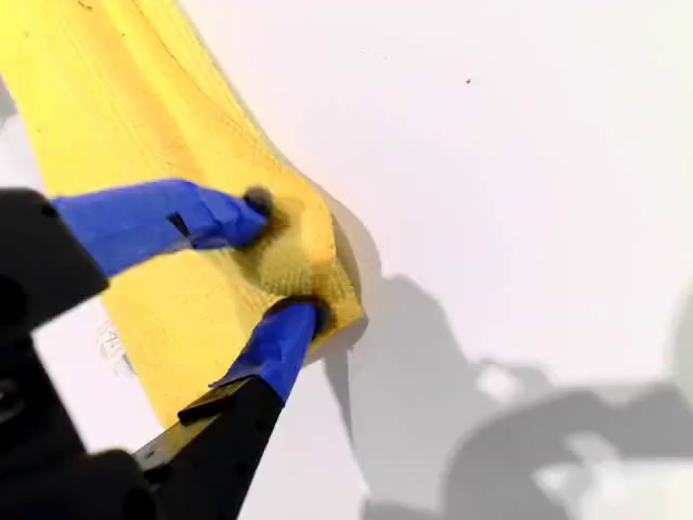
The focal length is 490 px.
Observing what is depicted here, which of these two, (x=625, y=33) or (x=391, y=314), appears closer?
(x=625, y=33)

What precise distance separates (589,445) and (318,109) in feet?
0.386

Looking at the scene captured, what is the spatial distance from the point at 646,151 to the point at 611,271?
0.091 ft

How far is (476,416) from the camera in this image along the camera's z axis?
0.461ft

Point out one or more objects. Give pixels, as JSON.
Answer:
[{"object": "towel", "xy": [130, 119]}]

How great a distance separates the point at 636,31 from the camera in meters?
0.099

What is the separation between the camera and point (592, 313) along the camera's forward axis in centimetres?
11.8

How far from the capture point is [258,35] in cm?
15.5

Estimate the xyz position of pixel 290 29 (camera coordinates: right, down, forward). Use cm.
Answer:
(-1.8, -6.8, 14.6)

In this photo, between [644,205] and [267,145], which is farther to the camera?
[267,145]

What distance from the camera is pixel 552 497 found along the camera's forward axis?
0.130 m

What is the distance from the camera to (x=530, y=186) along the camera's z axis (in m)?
0.120

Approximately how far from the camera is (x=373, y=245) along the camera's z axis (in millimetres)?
150

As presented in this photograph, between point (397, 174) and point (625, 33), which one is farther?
point (397, 174)

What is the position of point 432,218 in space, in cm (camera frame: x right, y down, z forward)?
(2.3, -1.1, 13.7)

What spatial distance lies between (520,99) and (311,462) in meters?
0.142

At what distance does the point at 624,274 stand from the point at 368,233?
69 mm

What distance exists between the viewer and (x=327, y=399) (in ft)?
0.563
